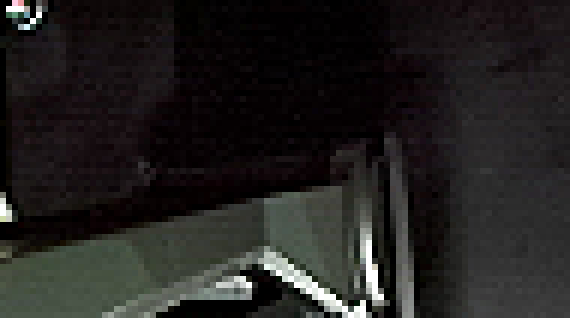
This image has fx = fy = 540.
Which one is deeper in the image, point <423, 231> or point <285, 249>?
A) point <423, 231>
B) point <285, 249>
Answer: A) point <423, 231>
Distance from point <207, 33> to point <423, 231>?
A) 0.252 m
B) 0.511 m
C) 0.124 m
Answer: A) 0.252 m
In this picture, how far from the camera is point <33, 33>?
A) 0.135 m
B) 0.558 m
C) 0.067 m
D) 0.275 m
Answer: B) 0.558 m
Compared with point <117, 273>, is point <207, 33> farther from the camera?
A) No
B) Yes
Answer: B) Yes
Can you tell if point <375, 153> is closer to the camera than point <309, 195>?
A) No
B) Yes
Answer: A) No
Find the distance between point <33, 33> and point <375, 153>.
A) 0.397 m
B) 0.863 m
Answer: A) 0.397 m
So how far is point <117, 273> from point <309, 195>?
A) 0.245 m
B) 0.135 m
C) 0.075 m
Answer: B) 0.135 m
